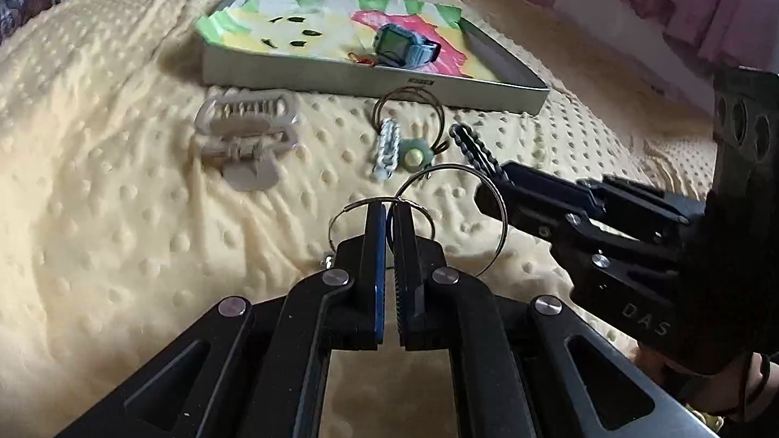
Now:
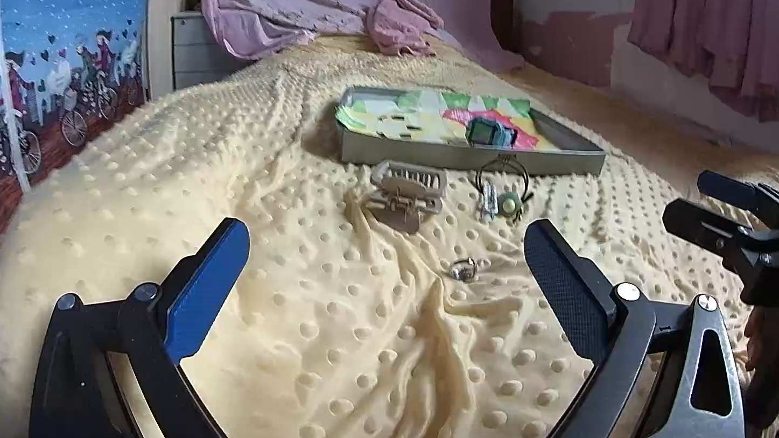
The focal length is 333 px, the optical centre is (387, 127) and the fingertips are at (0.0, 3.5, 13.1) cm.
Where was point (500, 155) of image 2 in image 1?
[412, 80]
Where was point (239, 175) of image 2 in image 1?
[75, 118]
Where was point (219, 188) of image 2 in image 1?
[39, 149]
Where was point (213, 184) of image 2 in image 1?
[28, 148]
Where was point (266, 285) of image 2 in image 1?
[69, 300]
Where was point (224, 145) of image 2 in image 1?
[61, 80]
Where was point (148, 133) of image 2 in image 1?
out of view
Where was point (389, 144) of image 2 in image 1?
[264, 60]
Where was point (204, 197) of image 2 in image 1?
[9, 173]
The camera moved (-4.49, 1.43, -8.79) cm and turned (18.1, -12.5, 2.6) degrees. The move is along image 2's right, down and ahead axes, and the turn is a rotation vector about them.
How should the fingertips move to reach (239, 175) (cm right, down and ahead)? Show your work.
In image 1: (75, 118)
Lens distortion: too large to triangulate
Estimated depth ≈ 27.1 cm
Right of the camera ≈ -13.0 cm
Down from the camera ≈ 4.2 cm
Offset = (right, down, depth) − fingertips = (-13.0, 4.2, 27.1) − (0.0, 3.5, 13.1) = (-13.0, 0.7, 14.0) cm
Between the fingers? no
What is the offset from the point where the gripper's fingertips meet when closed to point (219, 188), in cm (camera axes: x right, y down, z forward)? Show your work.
In image 1: (39, 149)
Lens distortion: large, but it has little effect on this depth
Without the rotation = (39, 149) rotated by (-18.1, 12.5, -2.6) degrees = (150, 260)
Shift in y = 260 − 188 = 72 px
Pixels from centre = 260 − 127 = 133 px
Depth = (focal length × move down − pixels from centre × move ahead) / shift = (333 × 1.43 − 133 × (-8.79)) / 72 = (476.19 − (-1169.07)) / 72 = 1645.26 / 72 = 22.9 cm
Right of the camera ≈ -12.8 cm
Down from the camera ≈ 4.7 cm
Offset = (right, down, depth) − fingertips = (-12.8, 4.7, 22.9) − (0.0, 3.5, 13.1) = (-12.8, 1.2, 9.8) cm
Between the fingers? no
